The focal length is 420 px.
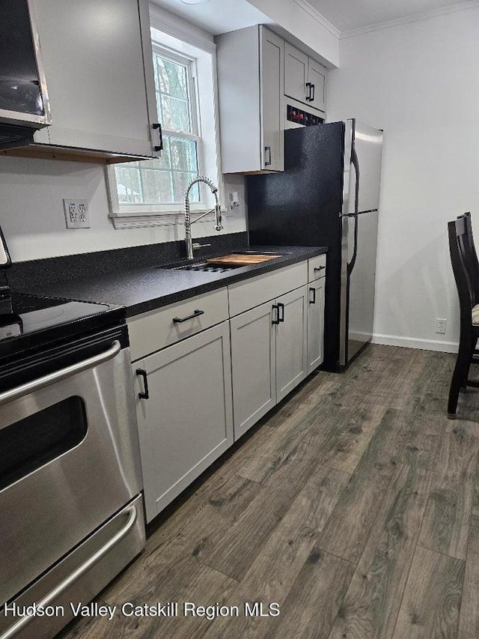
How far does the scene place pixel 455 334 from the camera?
3297mm

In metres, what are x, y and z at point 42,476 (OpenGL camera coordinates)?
(-0.50, -0.40, -1.07)

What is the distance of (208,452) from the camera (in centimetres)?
183

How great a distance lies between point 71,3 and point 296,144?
166 cm

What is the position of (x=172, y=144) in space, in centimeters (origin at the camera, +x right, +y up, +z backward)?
(-40, 104, -252)

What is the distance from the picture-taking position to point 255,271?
2.00m

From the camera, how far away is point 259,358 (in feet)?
7.08

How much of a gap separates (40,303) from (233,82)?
77.5 inches

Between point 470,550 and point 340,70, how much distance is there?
3.32 m

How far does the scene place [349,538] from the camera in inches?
60.5

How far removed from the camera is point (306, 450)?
2.08 m

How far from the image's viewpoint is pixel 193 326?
1638 millimetres

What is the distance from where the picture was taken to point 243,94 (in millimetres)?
2588

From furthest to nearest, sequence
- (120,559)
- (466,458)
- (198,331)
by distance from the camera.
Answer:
(466,458)
(198,331)
(120,559)

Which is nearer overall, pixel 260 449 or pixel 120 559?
pixel 120 559

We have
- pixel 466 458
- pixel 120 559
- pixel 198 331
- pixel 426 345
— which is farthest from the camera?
pixel 426 345

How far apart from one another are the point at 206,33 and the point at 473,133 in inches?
76.1

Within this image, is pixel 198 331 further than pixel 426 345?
No

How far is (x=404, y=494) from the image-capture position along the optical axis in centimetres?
176

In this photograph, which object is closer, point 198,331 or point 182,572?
point 182,572

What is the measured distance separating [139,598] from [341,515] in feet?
2.59

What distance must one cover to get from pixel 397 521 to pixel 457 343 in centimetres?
211

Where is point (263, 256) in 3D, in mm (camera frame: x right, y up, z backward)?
(146, 390, -2629)
